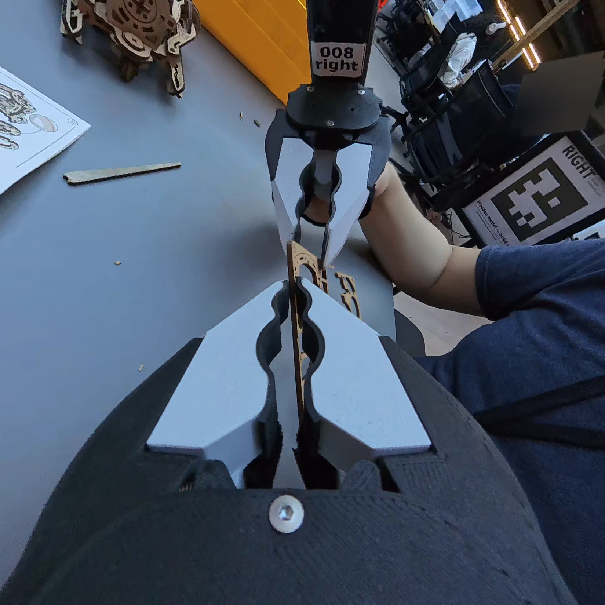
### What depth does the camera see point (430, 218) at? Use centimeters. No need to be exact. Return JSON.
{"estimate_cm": 289}

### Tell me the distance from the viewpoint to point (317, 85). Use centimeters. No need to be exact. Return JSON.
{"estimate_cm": 24}

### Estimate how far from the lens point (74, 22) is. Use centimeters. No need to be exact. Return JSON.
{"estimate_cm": 24}

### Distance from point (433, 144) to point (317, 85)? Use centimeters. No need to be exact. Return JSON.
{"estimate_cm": 236}

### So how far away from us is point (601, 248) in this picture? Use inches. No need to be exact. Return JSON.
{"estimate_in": 14}

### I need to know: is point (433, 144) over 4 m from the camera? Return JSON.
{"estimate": false}

